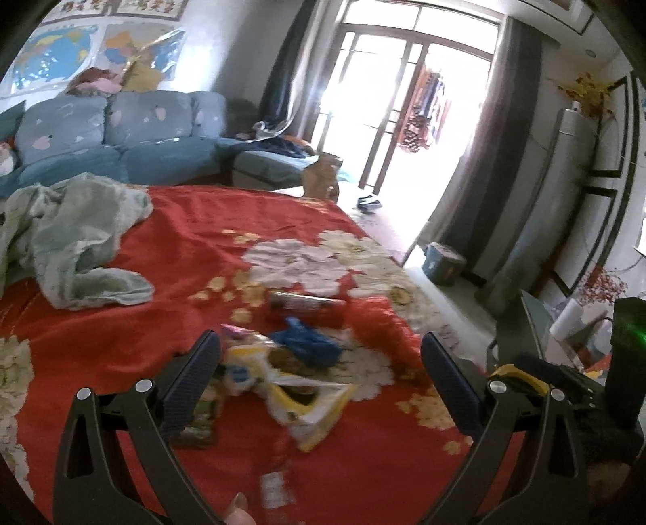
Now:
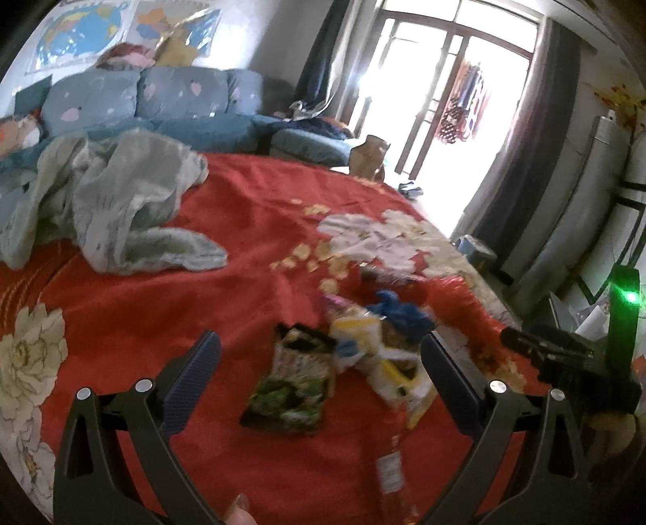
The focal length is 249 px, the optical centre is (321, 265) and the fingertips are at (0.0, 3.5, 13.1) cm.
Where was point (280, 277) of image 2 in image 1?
[192, 309]
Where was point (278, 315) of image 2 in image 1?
[183, 344]
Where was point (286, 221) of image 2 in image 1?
[211, 253]
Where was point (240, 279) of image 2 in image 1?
[160, 312]
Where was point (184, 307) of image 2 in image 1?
[114, 338]
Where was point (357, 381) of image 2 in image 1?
[256, 404]
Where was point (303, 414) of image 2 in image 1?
[195, 430]
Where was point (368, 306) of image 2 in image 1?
[271, 334]
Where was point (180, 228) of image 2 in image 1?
[117, 267]
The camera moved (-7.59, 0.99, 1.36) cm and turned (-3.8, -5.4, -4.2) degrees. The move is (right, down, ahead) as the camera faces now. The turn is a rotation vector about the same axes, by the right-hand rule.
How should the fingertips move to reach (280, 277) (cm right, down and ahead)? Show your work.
In image 1: (192, 309)
Lens distortion: too large to triangulate
Depth by eye: about 22.8 cm
Right of the camera = (x - centre x) * depth / focal length = (280 - 321) * 22.8 / 249 = -3.8 cm
Down from the camera = (y - centre y) * depth / focal length = (277 - 265) * 22.8 / 249 = 1.1 cm
Offset = (right, down, depth) - fingertips = (-3.8, 1.1, 22.8) - (0.0, 3.5, 13.1) = (-3.8, -2.4, 9.7) cm
Is that point where the fingertips would close? no
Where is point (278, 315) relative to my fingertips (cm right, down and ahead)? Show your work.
In image 1: (183, 344)
Lens distortion: too large to triangulate
Depth by eye: about 19.3 cm
Right of the camera = (x - centre x) * depth / focal length = (278 - 321) * 19.3 / 249 = -3.3 cm
Down from the camera = (y - centre y) * depth / focal length = (315 - 265) * 19.3 / 249 = 3.9 cm
Offset = (right, down, depth) - fingertips = (-3.3, 3.9, 19.3) - (0.0, 3.5, 13.1) = (-3.3, 0.4, 6.2) cm
Is that point where the fingertips would close? no
